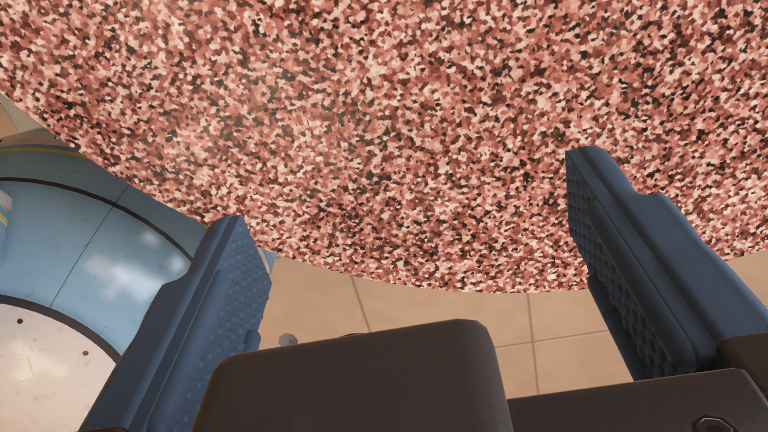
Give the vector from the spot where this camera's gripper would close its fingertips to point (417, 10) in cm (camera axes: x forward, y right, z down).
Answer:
(27.5, 2.1, -17.3)

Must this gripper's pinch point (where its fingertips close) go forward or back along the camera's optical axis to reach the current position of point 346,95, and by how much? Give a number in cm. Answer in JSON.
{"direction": "forward", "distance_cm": 31.5}

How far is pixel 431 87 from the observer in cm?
46.8

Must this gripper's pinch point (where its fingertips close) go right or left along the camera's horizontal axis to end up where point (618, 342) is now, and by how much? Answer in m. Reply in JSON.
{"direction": "right", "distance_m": 0.045}

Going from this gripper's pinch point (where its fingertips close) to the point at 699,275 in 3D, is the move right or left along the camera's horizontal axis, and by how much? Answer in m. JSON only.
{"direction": "right", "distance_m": 0.050}

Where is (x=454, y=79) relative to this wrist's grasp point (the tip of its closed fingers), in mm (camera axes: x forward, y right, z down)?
(306, 56, -124)

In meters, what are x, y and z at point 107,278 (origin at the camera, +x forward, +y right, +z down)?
(0.677, -0.360, 0.081)

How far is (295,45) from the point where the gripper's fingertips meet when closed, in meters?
0.337

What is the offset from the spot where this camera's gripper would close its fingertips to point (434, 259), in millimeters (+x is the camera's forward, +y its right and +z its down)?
(414, 49, 46)

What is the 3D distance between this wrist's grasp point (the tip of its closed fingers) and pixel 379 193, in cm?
37.0

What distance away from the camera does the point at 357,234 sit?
555 mm

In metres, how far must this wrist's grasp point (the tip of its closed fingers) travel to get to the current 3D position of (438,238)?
0.402

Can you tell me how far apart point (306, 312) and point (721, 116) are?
4.319ft

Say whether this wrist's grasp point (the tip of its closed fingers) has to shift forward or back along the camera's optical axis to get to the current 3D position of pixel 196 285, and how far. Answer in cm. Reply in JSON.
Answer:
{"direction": "back", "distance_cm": 2.9}

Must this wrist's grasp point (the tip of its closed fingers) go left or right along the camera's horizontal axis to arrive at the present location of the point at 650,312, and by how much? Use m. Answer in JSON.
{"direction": "right", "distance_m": 0.041}

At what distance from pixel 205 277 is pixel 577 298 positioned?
1588mm

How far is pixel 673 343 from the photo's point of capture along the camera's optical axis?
0.280 ft

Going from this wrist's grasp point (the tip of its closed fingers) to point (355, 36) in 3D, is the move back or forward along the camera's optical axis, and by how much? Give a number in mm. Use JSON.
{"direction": "forward", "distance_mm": 287}

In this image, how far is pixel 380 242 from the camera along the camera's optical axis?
56.0 centimetres

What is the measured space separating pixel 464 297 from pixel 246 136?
1.185 metres
